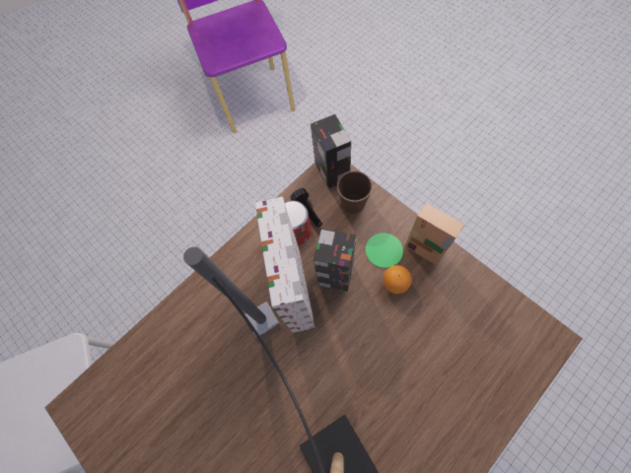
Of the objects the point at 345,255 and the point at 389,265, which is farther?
the point at 389,265

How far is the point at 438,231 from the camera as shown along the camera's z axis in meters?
0.775

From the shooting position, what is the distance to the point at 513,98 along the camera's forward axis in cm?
222.1

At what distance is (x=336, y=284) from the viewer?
863 millimetres

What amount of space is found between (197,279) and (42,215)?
174.1 cm

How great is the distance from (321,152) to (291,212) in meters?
0.166

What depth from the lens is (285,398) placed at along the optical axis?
82.0 cm

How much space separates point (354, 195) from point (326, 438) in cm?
57.8

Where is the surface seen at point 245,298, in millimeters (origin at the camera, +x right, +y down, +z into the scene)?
(-129, 113, 685)

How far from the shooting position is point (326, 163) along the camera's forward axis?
35.58 inches

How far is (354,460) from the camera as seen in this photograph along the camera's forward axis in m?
0.752

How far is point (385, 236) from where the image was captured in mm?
948

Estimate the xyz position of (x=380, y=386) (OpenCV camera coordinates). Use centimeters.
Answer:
(14.1, 32.8, 81.6)

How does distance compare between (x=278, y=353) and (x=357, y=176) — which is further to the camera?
(x=357, y=176)

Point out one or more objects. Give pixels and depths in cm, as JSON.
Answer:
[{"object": "cup", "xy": [354, 190], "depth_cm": 98.8}, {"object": "bolt", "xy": [303, 198], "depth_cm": 97.5}, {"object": "box", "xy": [330, 149], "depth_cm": 86.2}, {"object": "coaster", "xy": [384, 250], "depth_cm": 93.3}]

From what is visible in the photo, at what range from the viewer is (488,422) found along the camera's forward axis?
77.5 cm

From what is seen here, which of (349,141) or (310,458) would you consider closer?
(310,458)

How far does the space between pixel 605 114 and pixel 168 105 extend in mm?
2609
